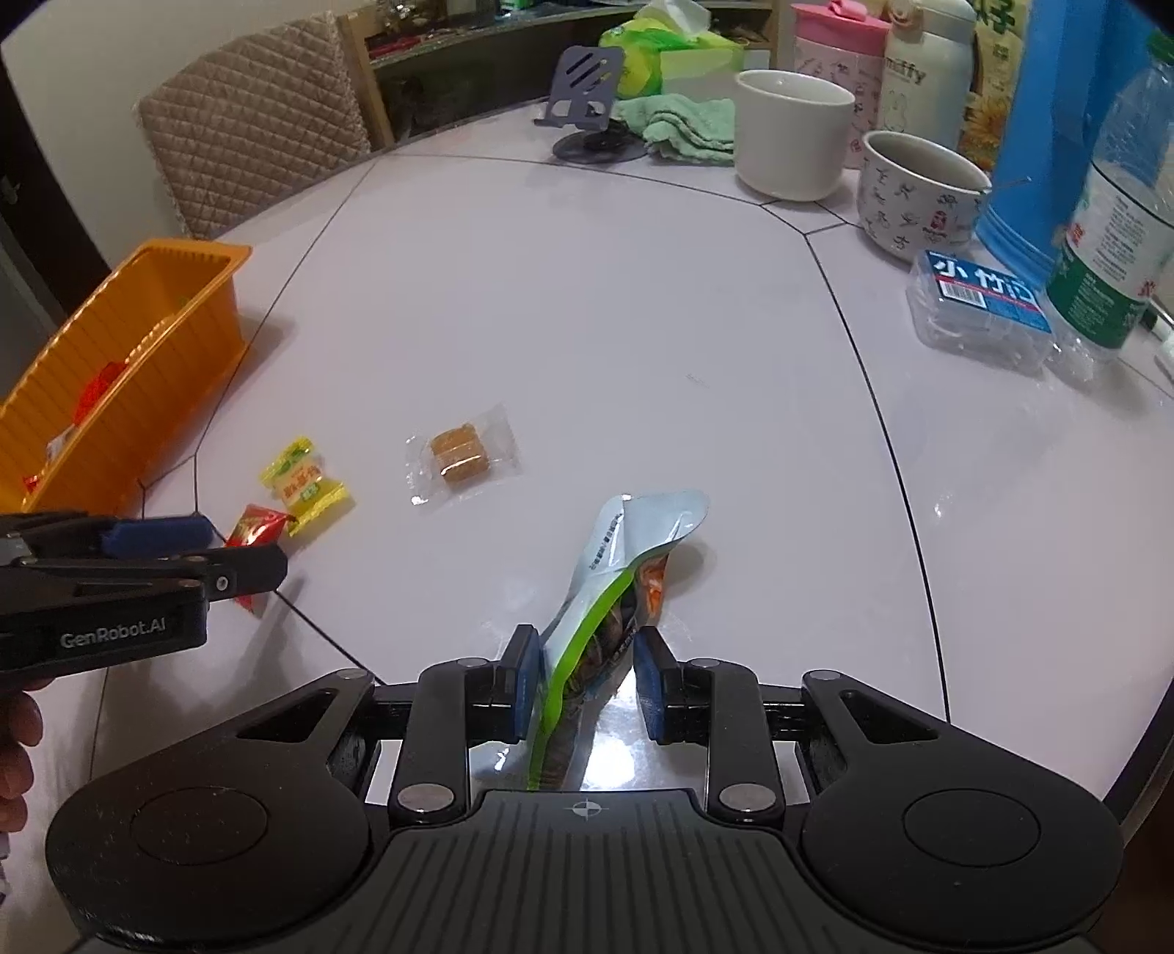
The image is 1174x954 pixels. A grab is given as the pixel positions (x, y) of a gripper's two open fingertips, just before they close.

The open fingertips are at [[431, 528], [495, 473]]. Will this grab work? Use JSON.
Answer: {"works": false, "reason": "slips"}

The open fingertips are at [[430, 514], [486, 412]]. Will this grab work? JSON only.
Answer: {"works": true}

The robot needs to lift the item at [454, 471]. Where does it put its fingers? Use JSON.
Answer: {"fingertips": [[418, 478], [508, 442]]}

